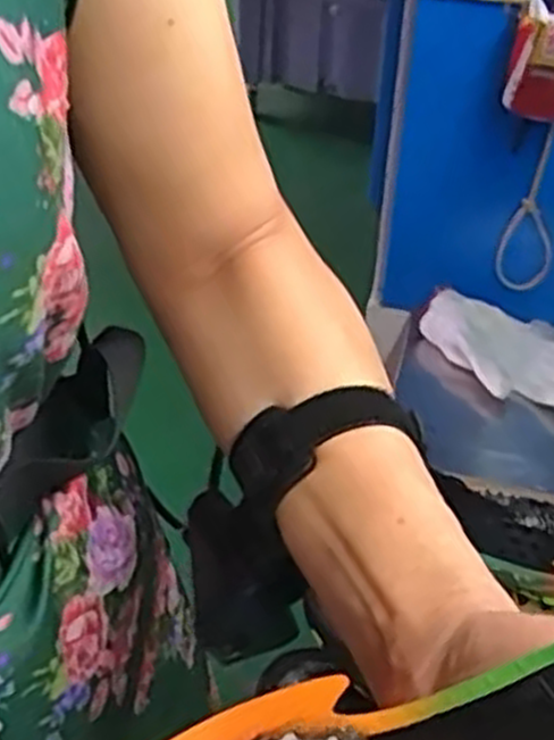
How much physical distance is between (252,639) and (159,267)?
155mm

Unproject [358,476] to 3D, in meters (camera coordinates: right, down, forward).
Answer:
(0.027, 0.036, 0.297)

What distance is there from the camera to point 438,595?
10.08 inches

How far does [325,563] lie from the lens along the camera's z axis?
29.6 centimetres

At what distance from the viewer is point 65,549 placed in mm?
358

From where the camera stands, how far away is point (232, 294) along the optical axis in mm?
367

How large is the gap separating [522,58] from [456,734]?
0.699 m

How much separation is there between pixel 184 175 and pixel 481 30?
606mm

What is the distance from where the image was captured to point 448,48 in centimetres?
86.7

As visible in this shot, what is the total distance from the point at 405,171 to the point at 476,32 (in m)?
0.154

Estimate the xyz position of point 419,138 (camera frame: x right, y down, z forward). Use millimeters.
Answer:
(146, -233, 921)

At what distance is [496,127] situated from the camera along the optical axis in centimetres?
88.3

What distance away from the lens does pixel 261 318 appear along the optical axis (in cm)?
35.4

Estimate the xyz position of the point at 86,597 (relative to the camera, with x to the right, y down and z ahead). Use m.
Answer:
(-0.076, 0.092, 0.369)

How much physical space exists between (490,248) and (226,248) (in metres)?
0.640

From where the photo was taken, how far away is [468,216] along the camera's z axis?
94.2cm

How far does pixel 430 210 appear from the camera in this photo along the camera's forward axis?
3.139ft

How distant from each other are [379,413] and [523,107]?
1.880 ft
